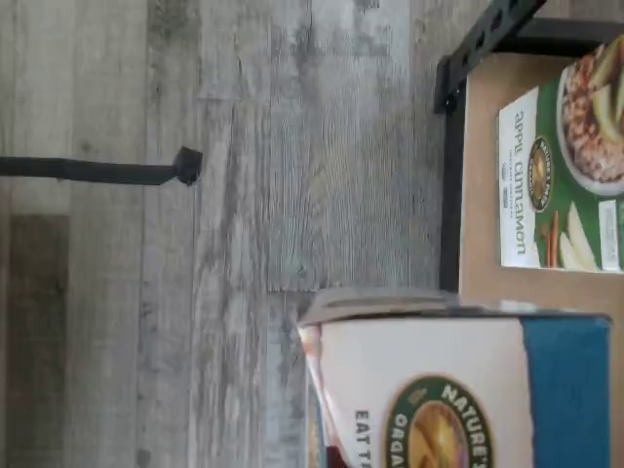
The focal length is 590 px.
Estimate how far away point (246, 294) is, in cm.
54.9
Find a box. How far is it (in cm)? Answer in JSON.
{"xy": [560, 145], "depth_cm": 36.4}
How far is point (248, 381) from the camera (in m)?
0.55
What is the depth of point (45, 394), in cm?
54.5
